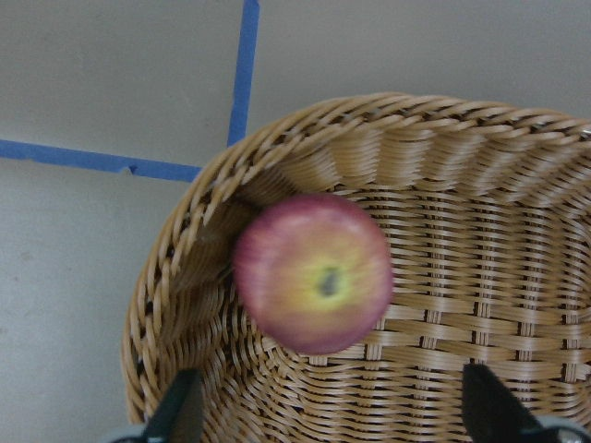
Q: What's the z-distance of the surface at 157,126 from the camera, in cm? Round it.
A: Approx. 25 centimetres
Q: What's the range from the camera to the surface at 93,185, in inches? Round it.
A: Approx. 10 inches
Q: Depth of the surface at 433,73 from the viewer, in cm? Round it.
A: Approx. 27 centimetres
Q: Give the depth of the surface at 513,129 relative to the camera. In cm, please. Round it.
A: Approx. 20 centimetres
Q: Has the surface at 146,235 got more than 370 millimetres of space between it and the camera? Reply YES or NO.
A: NO
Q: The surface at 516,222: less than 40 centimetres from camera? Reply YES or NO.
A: YES
